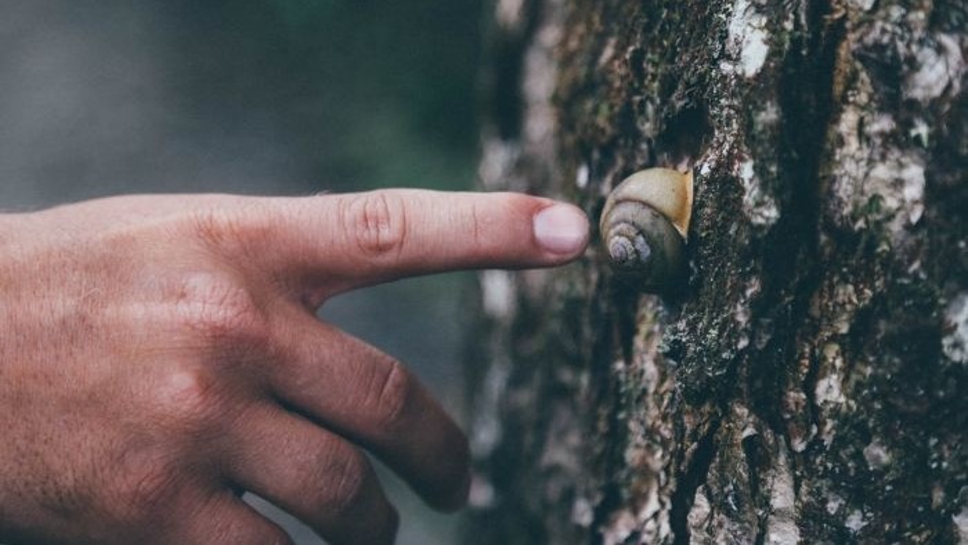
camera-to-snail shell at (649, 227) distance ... 32.7 cm
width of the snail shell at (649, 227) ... 2.7 cm
